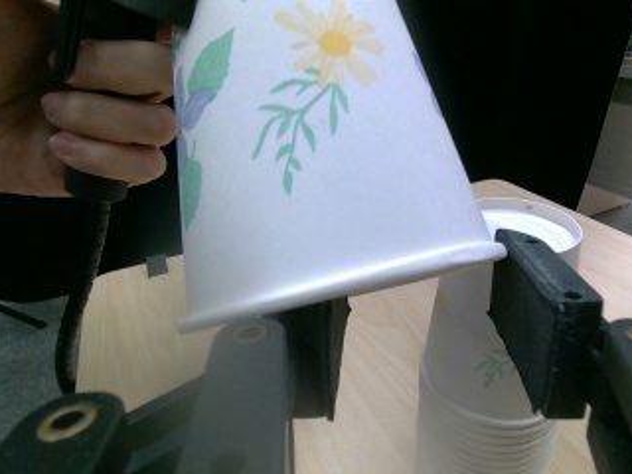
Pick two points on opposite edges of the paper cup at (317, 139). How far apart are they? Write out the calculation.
True size ≈ 6.7 cm
Edges: (180, 169), (438, 113)
Apparent size = √((438 - 180)² + (169 - 113)²) = 264 px
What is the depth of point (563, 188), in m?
1.380
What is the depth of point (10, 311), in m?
1.555
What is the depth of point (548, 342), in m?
0.076
